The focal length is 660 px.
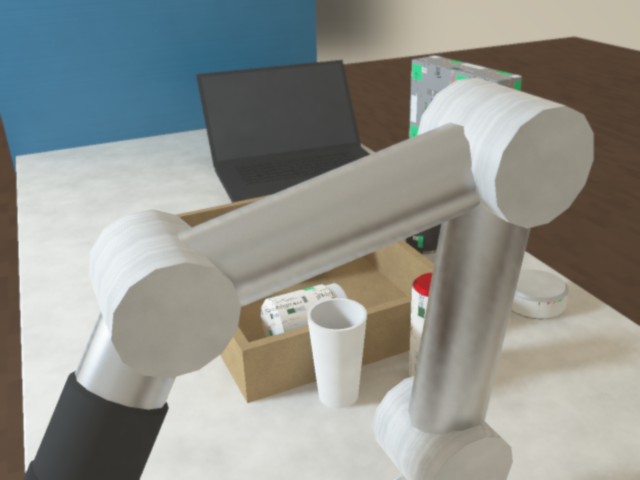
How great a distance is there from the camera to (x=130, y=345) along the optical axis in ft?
1.29

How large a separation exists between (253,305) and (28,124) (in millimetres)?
922

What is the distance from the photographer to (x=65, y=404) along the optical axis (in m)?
0.41

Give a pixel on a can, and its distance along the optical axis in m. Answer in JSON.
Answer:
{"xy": [539, 295], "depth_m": 0.901}

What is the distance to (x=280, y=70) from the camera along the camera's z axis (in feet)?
4.99

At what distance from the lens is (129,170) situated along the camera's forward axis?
1.48 metres

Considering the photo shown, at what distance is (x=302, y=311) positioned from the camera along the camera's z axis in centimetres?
82.0

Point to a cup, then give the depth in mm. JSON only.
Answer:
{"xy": [337, 349], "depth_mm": 716}

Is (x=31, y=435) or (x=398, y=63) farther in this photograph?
(x=398, y=63)

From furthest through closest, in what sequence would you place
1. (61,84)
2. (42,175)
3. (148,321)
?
1. (61,84)
2. (42,175)
3. (148,321)

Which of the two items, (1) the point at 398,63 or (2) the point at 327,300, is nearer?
(2) the point at 327,300

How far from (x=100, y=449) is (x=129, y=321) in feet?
0.28

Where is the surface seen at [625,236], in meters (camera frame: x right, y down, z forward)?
(1.237, -0.014, 2.689)

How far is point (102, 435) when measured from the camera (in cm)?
40.4

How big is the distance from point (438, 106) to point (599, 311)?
594 millimetres

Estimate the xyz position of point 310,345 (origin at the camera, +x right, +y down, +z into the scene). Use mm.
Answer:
(-11, 124, 780)

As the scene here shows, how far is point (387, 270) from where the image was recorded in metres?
1.01

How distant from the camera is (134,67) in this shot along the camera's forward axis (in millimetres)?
1604

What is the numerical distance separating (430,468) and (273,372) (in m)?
0.30
